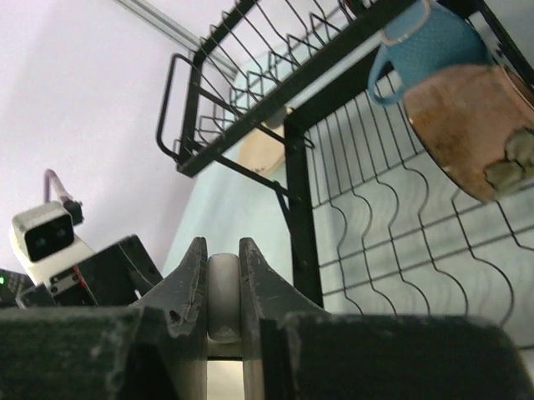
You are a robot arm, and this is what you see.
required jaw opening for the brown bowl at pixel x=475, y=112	110 millimeters
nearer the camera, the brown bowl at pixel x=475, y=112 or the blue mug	The brown bowl
